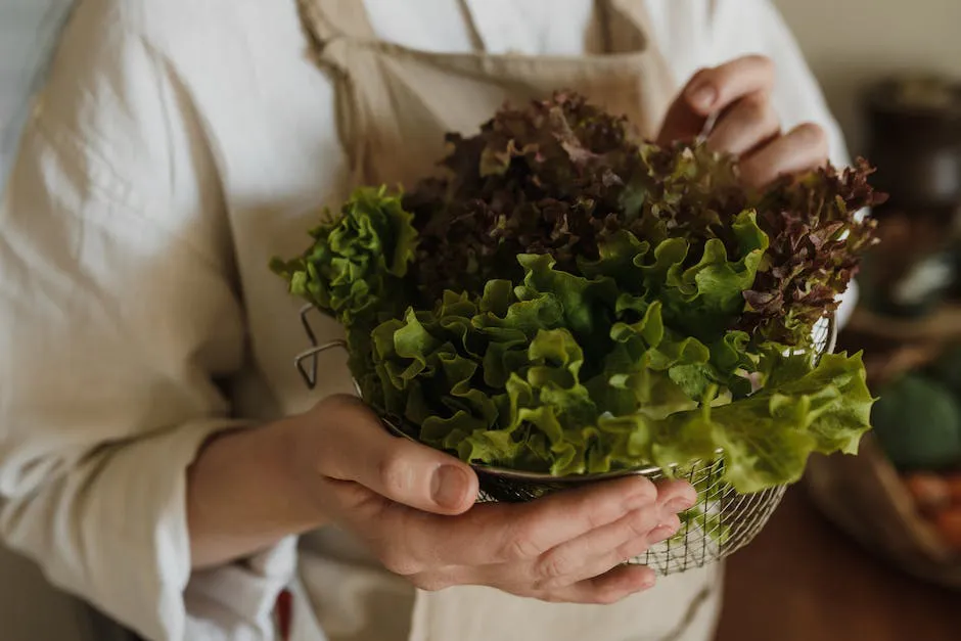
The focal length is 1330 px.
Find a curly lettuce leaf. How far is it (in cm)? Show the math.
Location: (775, 425)
Edges: (654, 460), (871, 397)
Span in the image = √((871 - 654)² + (460 - 397)²) = 226 px
Physical span ≈ 8.8 cm
Depth = focal length · physical span / span in the image = 1330 · 8.8 / 226 = 51.8 cm
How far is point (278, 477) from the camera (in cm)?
65.3
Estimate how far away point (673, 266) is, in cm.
54.2
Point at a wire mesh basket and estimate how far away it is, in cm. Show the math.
Location: (707, 477)
Edges: (299, 371), (769, 518)
Span in the image = √((769 - 299)² + (518 - 371)²) = 492 px
Physical span ≈ 23.5 cm
Depth = focal length · physical span / span in the image = 1330 · 23.5 / 492 = 63.5 cm
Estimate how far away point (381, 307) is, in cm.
62.0
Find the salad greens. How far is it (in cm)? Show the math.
Location: (599, 302)
Edges: (272, 265), (857, 355)
Span in the image = √((857 - 272)² + (355 - 265)²) = 592 px
Physical span ≈ 24.8 cm
Depth = focal length · physical span / span in the image = 1330 · 24.8 / 592 = 55.7 cm
